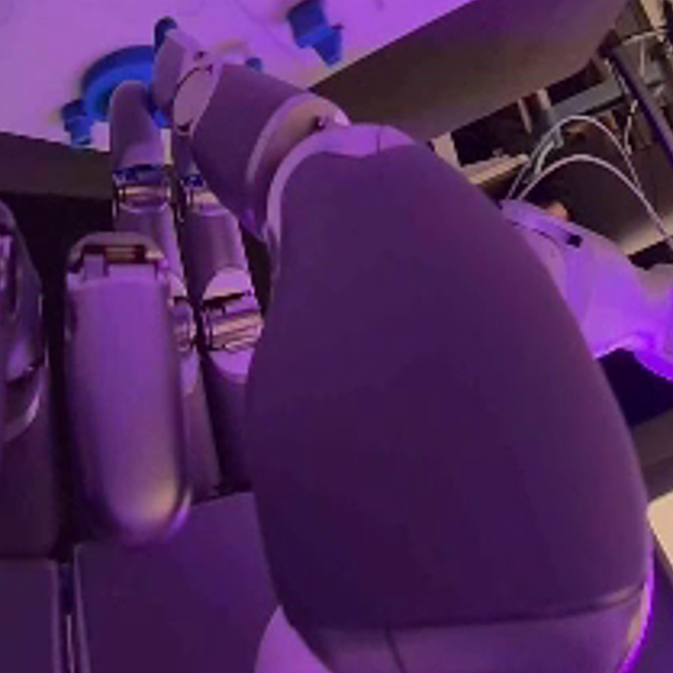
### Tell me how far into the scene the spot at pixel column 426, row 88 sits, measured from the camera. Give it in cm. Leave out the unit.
46

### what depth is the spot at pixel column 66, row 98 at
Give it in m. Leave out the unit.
0.21

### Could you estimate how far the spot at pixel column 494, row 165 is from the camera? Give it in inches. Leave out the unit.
63

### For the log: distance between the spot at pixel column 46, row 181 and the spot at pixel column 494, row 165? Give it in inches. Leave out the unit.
64

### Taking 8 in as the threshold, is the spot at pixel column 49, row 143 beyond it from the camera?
Yes

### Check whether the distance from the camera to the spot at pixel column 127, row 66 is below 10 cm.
No

